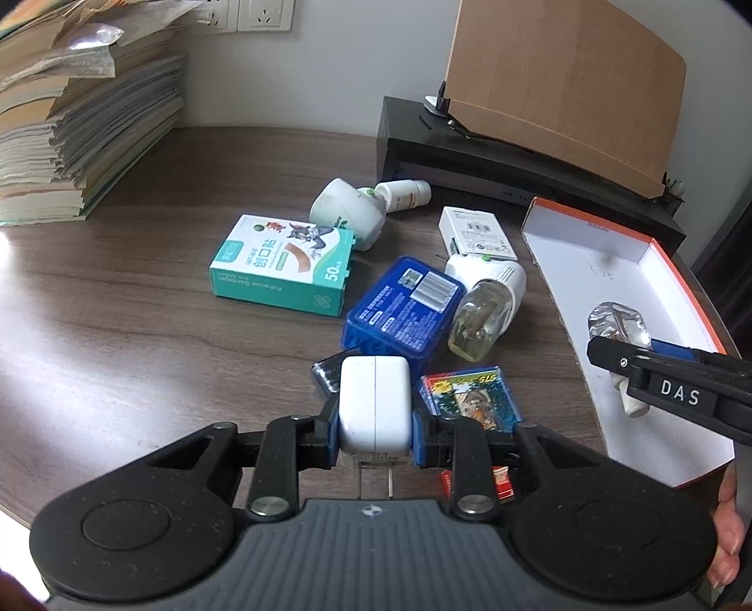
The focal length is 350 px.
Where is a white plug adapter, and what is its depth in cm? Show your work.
Location: (374, 385)
Endpoints: (375, 356), (375, 461)
Size in the image = 461 - 356 = 105 px
Real size ≈ 4.0 cm
Depth = focal length · real size / size in the image = 350 · 4.0 / 105 = 13.3 cm
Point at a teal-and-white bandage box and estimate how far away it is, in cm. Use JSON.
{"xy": [272, 262], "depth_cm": 24.2}
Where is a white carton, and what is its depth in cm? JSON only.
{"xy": [468, 232], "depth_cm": 32.0}
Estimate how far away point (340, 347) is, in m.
0.243
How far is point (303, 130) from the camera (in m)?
0.495
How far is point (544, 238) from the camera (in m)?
0.388
